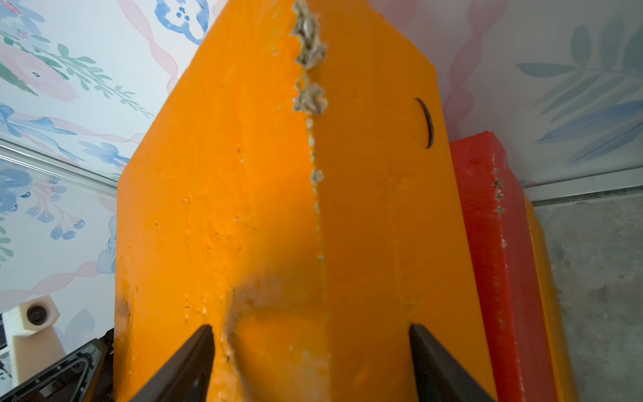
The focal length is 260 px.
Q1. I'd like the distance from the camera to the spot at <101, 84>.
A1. ~35.1 centimetres

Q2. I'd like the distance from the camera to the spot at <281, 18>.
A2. ~7.5 centimetres

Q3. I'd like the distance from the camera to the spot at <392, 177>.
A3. ~9.1 centimetres

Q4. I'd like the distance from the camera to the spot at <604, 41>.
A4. ~20.4 centimetres

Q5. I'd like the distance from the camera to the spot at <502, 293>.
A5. ~16.7 centimetres

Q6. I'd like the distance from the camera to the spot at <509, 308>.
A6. ~16.2 centimetres

